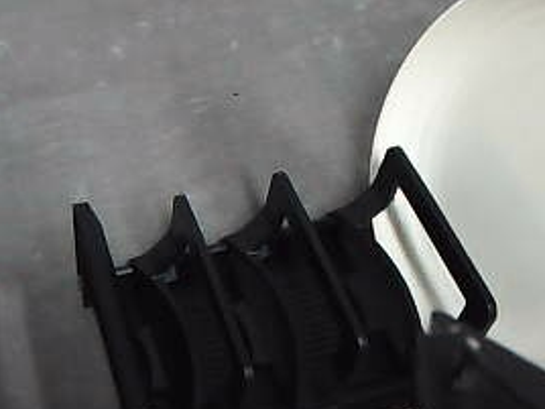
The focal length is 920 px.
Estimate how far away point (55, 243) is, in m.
0.540
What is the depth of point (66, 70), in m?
0.634
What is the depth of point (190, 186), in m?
0.570
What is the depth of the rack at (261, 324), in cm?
44.5
